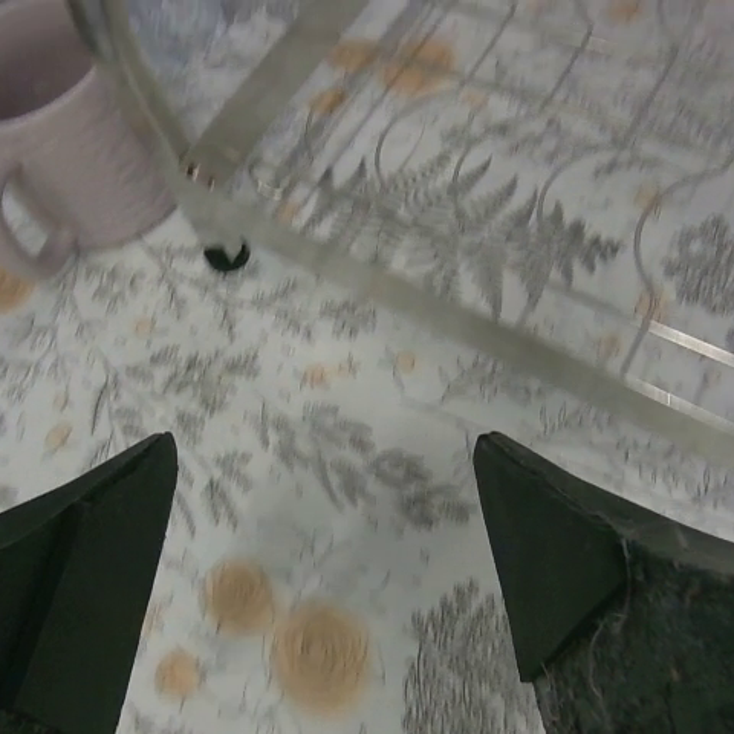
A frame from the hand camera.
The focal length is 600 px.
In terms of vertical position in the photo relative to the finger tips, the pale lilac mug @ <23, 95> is further up.
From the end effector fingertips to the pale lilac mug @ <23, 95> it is 29.0 cm.
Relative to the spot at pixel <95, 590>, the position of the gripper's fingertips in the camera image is higher.
